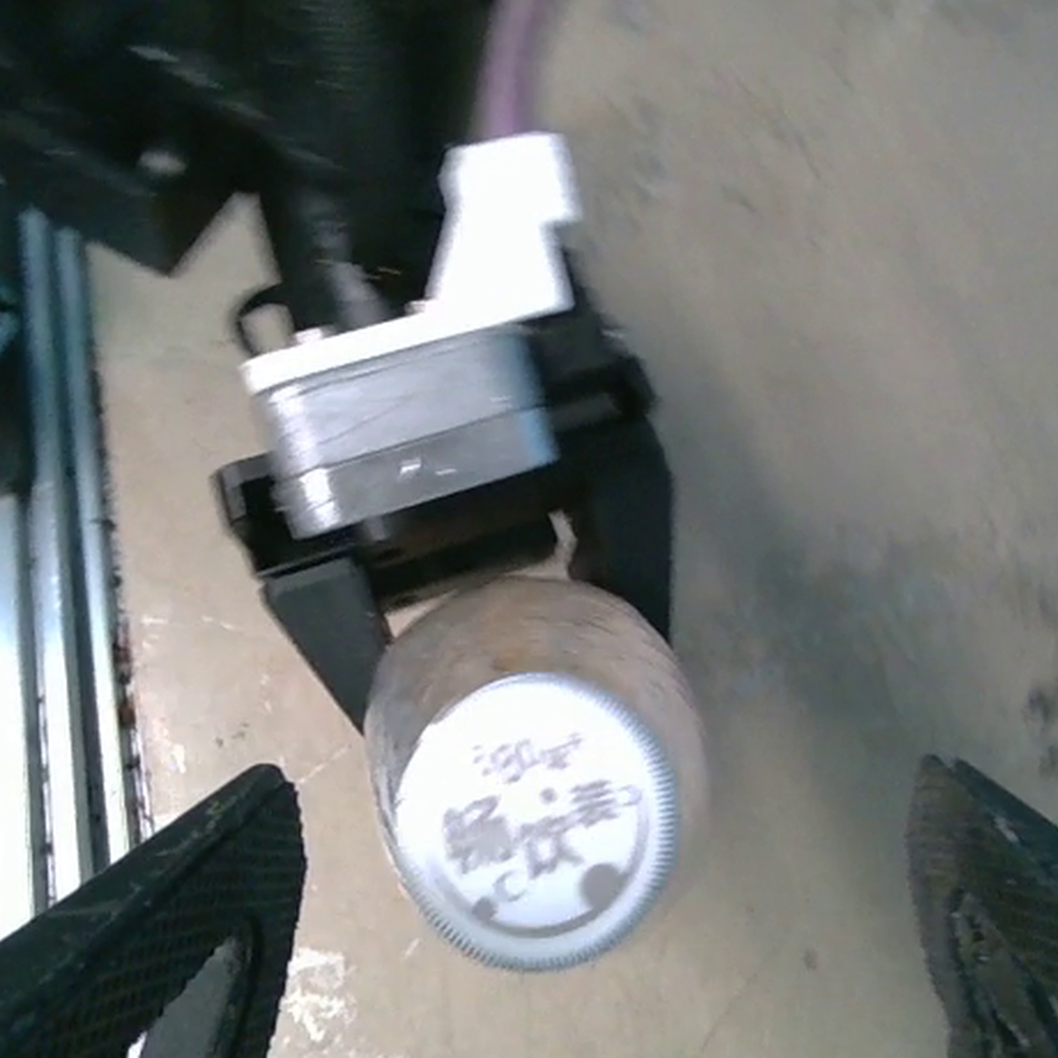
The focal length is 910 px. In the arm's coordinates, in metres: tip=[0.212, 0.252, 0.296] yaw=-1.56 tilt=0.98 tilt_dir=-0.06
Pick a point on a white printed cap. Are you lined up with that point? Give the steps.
White printed cap: pixel (534, 824)
Going straight down, the gripper lands at: (605, 807)
Offset right in the image ~ -0.007 m
Offset up in the image ~ -0.002 m
Image right, in the arm's axes = (cos(yaw), sin(yaw)) = (cos(-1.56), sin(-1.56)) = (0.011, -1.000)
Image up, in the arm's axes = (-sin(yaw), cos(yaw)) = (1.000, 0.011)
Move = offset right * image right + offset up * image up = -0.007 * (0.011, -1.000) + (-0.002) * (1.000, 0.011) = (-0.002, 0.007) m
Target = tip + move = (0.212, 0.252) + (-0.002, 0.007) = (0.210, 0.259) m
Distance to move = sqrt((-0.002)**2 + 0.007**2) = 0.007 m
Lined up (within 0.02 m)? 0.007 < 0.02, so yes
